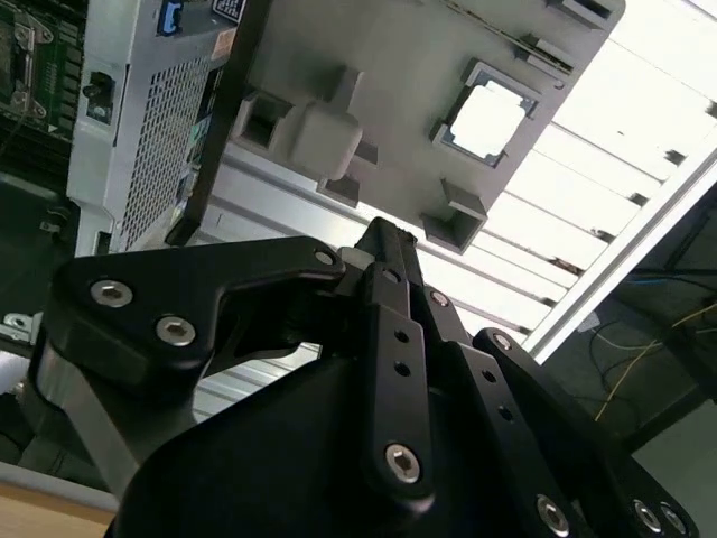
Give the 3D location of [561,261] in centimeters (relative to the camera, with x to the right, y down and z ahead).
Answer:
(18.9, -0.5, 40.6)

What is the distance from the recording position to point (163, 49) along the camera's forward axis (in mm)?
195

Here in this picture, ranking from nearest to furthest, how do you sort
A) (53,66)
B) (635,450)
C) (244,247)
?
(244,247) < (53,66) < (635,450)

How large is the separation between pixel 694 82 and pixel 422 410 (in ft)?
1.229

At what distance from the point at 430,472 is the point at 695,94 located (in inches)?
15.26

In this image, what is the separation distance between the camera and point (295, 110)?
331 millimetres

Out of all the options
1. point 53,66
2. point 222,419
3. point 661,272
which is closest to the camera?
point 222,419

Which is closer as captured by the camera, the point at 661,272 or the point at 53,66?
the point at 53,66

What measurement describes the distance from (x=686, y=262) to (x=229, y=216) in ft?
4.588

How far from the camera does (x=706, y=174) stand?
0.351 meters

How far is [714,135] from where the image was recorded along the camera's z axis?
33.7 cm

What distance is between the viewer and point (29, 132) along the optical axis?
336 millimetres

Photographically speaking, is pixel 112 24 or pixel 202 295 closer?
pixel 202 295

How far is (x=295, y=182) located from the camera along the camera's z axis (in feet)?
1.219

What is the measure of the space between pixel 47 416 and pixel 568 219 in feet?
1.281

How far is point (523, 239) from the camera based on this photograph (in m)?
0.392

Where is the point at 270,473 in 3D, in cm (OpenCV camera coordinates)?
(-1.2, 2.9, 6.1)

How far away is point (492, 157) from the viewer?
1.101 feet

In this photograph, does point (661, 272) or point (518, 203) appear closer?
point (518, 203)

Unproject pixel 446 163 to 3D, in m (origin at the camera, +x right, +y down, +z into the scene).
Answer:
(0.071, -0.082, 0.352)

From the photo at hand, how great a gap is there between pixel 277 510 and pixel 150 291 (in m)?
0.042

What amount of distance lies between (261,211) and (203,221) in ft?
0.179

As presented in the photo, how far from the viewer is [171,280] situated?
0.266 feet
